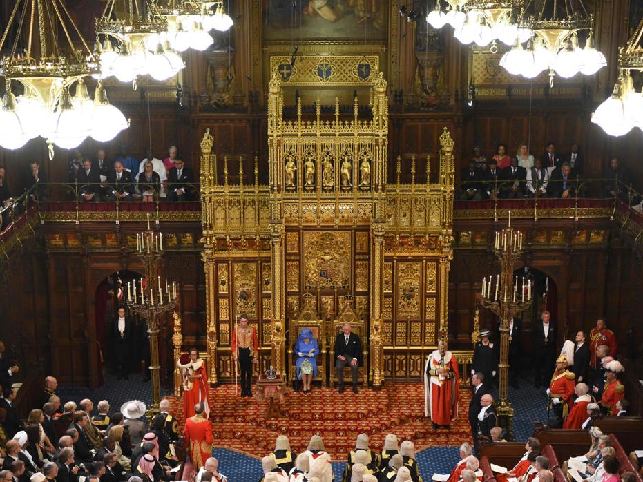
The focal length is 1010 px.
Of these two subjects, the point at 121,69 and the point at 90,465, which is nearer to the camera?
the point at 121,69

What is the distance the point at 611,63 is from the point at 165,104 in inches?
375

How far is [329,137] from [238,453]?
6.02 m

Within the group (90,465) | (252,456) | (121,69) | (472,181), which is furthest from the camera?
(472,181)

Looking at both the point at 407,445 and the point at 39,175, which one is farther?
the point at 39,175

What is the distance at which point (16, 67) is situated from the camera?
7.99 m

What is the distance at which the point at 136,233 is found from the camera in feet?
67.9

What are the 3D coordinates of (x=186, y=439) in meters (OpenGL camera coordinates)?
(-2.19, -3.21, -16.41)

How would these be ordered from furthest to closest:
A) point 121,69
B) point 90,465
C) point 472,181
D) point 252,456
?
point 472,181, point 252,456, point 90,465, point 121,69

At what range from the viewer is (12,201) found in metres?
18.8

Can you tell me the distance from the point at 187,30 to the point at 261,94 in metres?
9.32

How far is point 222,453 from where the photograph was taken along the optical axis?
17.7 meters

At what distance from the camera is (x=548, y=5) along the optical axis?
21.7 metres

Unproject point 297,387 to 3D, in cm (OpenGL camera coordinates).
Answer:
(-48, -288, -1997)

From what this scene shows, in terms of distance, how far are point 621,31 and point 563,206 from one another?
3.89 meters

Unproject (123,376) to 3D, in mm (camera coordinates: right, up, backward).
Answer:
(-4231, -2907, -21747)

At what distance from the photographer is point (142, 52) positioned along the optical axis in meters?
10.3

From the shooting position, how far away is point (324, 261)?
19922 millimetres

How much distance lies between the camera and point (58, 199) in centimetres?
2183

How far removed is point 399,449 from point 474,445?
5.87ft

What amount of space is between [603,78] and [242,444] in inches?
421

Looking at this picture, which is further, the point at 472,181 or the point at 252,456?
the point at 472,181

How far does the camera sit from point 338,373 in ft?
64.4
